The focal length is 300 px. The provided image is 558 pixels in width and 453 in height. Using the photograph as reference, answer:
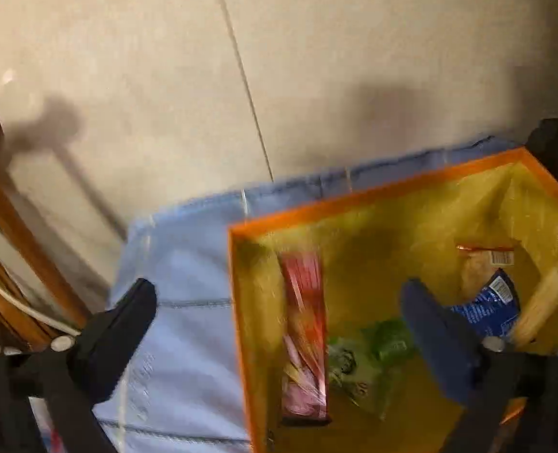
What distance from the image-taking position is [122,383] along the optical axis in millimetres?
284

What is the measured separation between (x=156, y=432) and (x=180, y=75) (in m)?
0.396

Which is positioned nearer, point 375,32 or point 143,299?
point 143,299

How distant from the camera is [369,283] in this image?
0.315 m

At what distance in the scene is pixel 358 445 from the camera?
20.8 cm

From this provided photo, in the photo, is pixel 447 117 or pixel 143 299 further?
pixel 447 117

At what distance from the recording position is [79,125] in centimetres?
32.1

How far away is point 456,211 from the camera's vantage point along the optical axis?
28.8 cm

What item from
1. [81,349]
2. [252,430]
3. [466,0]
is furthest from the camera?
[466,0]

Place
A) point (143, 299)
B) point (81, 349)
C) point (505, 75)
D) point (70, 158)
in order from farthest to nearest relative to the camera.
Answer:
point (70, 158) → point (505, 75) → point (143, 299) → point (81, 349)

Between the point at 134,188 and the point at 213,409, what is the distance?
33.0 cm

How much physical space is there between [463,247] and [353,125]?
20.4cm

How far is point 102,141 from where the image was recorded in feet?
1.134

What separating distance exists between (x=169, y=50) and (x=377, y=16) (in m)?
0.226

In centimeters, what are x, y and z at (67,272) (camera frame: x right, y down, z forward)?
(-54.3, 13.3, 62.1)

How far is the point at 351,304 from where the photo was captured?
306 mm

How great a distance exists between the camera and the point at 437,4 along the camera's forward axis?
0.720ft

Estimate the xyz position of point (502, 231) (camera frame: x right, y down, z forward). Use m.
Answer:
(0.286, 0.014, 0.303)

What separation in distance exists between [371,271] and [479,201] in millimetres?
151

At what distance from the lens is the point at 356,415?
225 mm

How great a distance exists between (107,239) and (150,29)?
409mm

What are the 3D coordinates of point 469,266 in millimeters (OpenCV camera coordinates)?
(218, 50, 288)

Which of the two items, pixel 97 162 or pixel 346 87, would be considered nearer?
pixel 346 87
